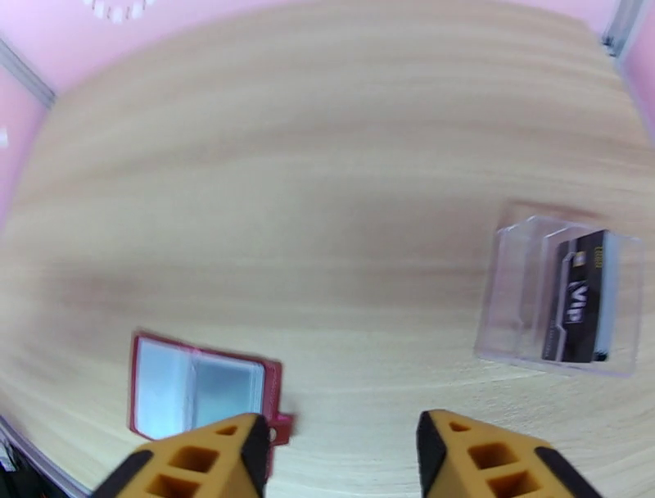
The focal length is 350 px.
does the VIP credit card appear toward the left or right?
Right.
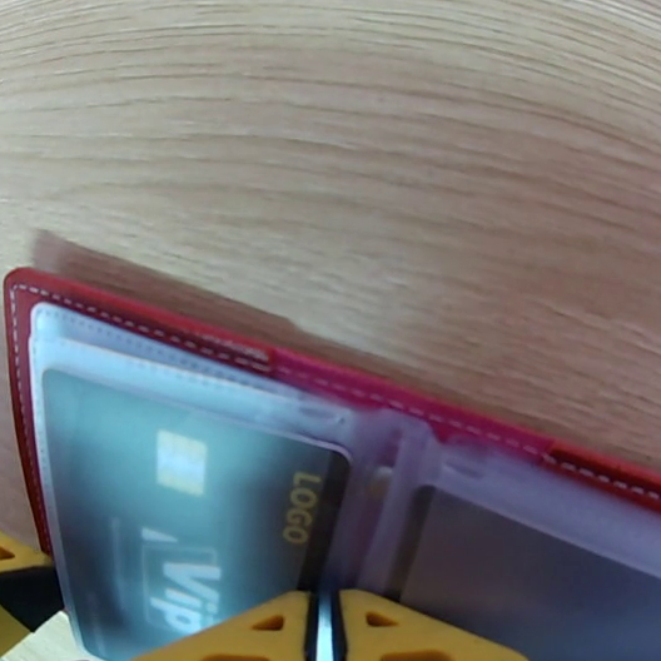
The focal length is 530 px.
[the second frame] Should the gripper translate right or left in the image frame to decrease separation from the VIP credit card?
Left.
